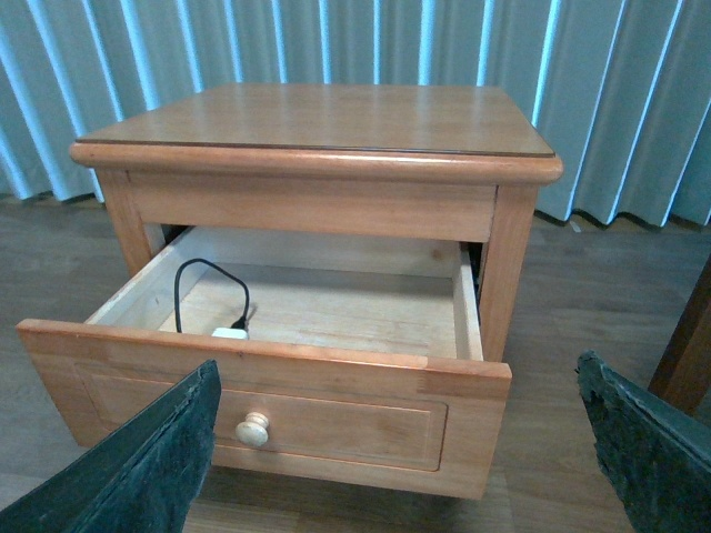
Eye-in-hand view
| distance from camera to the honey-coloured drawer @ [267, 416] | 34.3 cm |
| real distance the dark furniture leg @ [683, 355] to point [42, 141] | 170.5 cm |
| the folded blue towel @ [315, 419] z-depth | not in the image |
